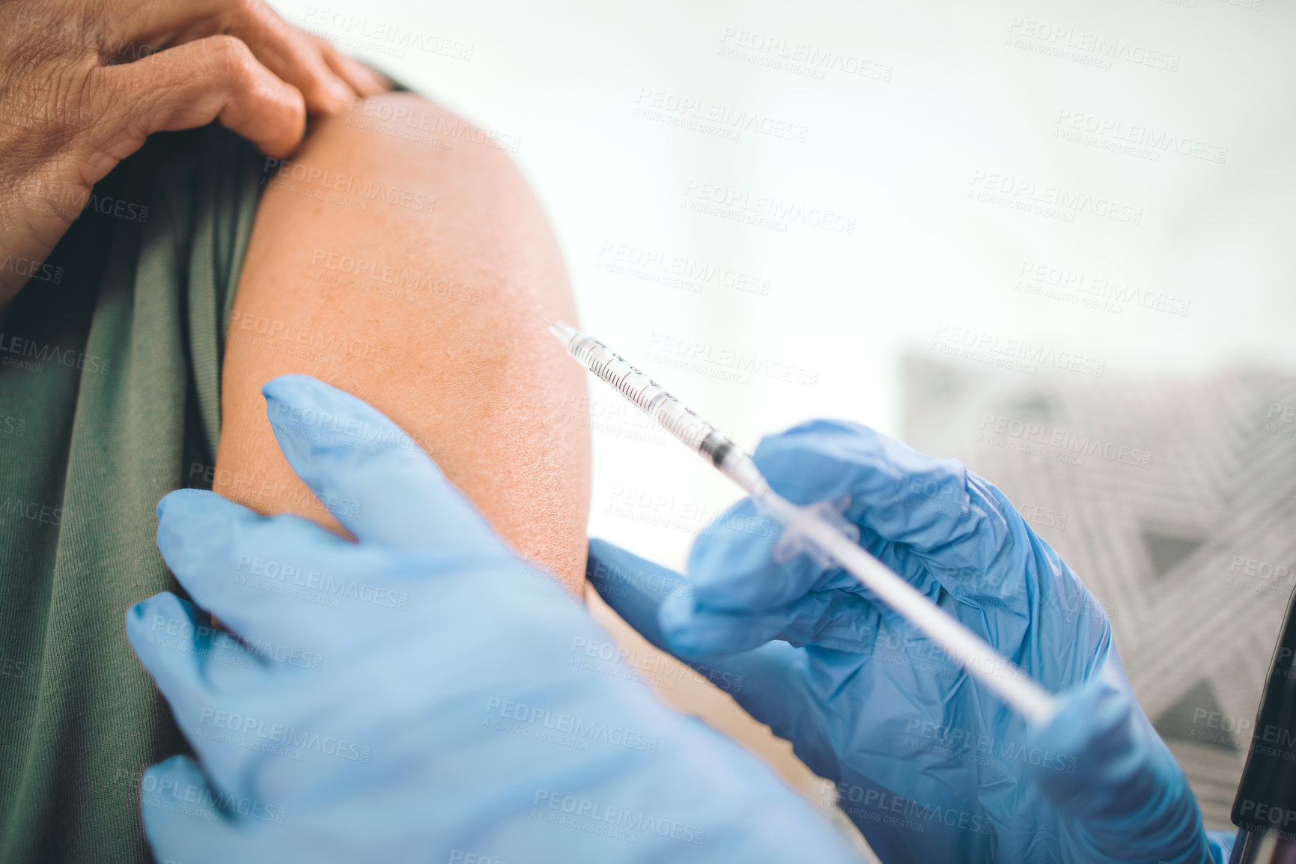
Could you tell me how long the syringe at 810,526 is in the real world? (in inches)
5.5 inches
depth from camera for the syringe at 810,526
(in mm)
151 millimeters
